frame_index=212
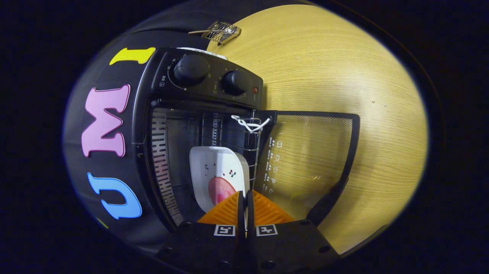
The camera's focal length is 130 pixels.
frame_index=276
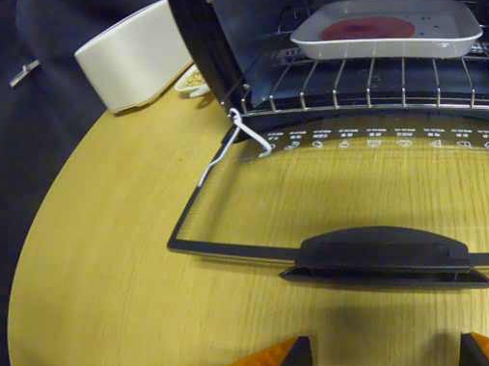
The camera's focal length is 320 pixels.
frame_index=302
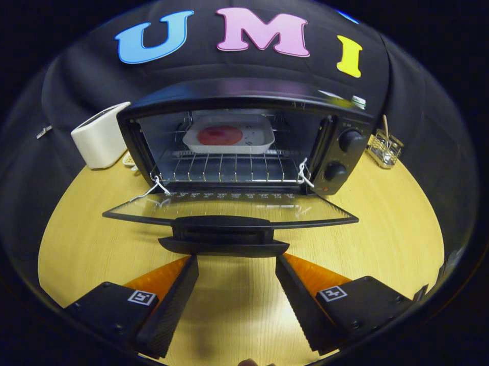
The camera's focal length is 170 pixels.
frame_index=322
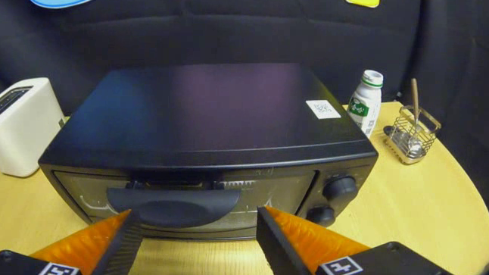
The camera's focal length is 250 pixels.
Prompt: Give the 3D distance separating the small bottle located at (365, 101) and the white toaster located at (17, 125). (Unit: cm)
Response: approximately 63.6 centimetres

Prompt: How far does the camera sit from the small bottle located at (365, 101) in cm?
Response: approximately 39.5 centimetres

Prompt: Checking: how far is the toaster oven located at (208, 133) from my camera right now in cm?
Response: approximately 22.1 centimetres

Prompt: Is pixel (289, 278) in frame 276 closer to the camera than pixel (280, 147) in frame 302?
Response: yes

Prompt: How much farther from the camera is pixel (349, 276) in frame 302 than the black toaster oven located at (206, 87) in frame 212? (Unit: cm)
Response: 5.8 centimetres

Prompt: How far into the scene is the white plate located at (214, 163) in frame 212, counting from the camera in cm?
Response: approximately 20.1 centimetres

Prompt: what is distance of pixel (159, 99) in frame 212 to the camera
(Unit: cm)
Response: approximately 8.9 centimetres

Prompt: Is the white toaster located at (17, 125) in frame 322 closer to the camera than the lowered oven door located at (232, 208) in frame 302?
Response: no

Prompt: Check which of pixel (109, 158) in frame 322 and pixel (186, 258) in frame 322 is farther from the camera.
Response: pixel (186, 258) in frame 322

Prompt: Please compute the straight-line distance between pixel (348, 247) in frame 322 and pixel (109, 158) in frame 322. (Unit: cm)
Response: approximately 18.8 centimetres

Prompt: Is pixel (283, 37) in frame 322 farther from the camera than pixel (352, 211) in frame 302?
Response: yes

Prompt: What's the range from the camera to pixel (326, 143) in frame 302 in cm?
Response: approximately 20.0 centimetres

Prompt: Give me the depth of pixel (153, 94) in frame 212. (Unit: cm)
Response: approximately 8.0 centimetres

